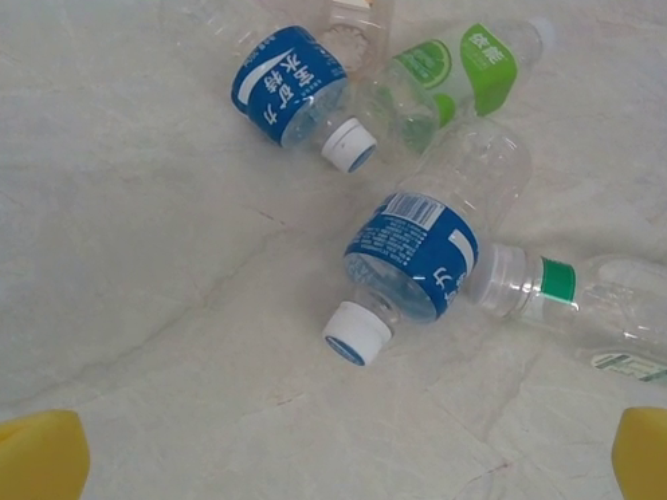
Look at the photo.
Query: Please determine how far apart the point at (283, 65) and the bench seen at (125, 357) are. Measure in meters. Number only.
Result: 0.188
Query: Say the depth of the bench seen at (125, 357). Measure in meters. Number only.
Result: 0.289
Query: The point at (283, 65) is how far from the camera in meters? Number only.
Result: 0.309
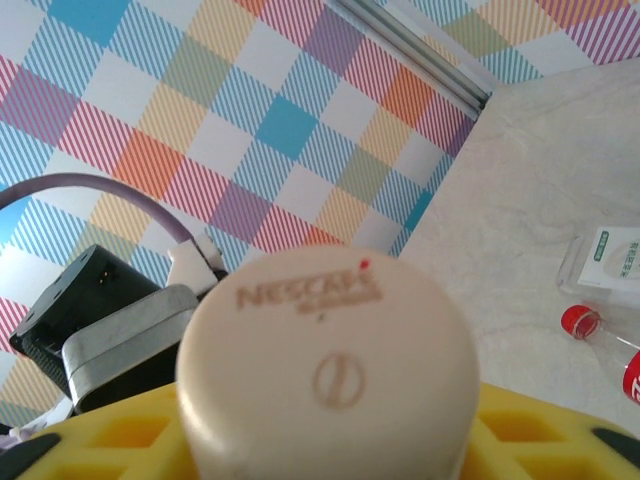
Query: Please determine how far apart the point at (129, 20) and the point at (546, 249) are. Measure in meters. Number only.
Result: 0.676
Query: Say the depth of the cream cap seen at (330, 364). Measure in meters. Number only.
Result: 0.054
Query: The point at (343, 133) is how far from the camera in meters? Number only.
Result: 0.732
